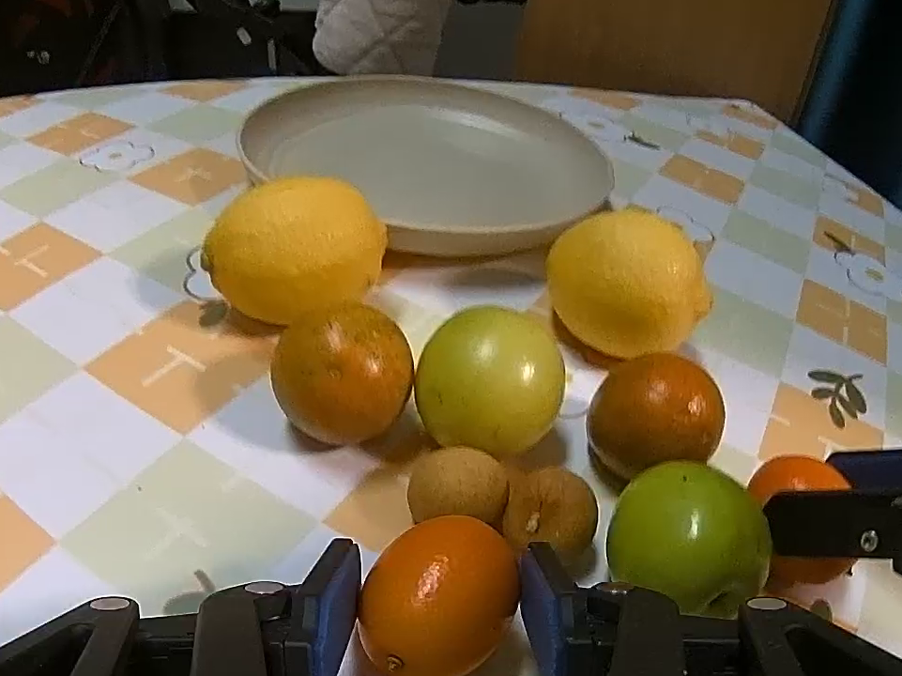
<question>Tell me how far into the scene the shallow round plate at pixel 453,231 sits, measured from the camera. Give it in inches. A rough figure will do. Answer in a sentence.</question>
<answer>From the lens, the shallow round plate at pixel 453,231 is about 11 inches away.</answer>
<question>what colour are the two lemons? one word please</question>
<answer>yellow</answer>
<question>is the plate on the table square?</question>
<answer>no, it's round</answer>
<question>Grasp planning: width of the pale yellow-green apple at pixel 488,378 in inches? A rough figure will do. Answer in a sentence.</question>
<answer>The true width of the pale yellow-green apple at pixel 488,378 is 2 inches.</answer>
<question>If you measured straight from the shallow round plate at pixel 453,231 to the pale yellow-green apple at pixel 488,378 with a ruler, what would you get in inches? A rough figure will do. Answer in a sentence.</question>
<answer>distance from the shallow round plate at pixel 453,231 to the pale yellow-green apple at pixel 488,378 is roughly 4 inches</answer>
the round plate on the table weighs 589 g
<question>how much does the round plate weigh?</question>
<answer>the round plate weighs 589 g.</answer>
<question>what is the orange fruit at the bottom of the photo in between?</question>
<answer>it's between the two fingers of the gripper.</answer>
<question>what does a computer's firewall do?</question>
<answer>it monitors network traffic and blocks connections that aren't allowed.</answer>
